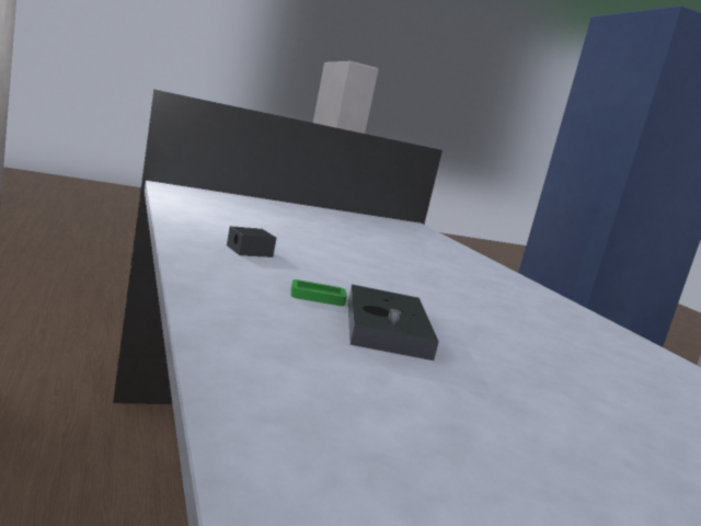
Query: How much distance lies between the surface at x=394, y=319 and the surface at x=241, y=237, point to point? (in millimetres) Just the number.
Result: 400
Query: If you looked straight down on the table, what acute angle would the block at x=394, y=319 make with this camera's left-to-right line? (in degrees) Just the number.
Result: 89
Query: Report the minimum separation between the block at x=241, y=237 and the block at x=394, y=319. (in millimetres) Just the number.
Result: 225
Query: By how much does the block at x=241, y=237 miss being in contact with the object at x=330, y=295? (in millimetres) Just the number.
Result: 173
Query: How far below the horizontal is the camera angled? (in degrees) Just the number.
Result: 13
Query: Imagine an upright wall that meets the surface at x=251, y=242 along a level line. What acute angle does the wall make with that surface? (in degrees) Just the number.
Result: 0
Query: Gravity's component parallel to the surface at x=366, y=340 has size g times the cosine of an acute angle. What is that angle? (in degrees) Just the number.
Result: 0
